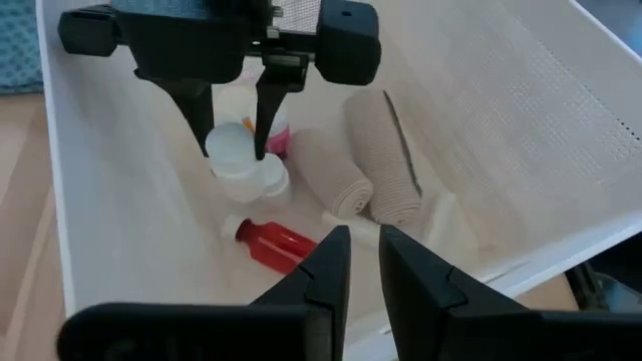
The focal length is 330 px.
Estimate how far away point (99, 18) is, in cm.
19.1
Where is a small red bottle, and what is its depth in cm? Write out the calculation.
Pixel: (278, 244)
Edge pixels: (257, 261), (275, 222)
Size in the image = √((275 − 257)² + (261 − 222)²) = 43 px
Physical size ≈ 4.2 cm
Depth = focal length × physical size / size in the image = 330 × 4.2 / 43 = 32.2 cm
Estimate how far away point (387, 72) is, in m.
0.421
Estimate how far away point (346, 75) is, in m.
0.204
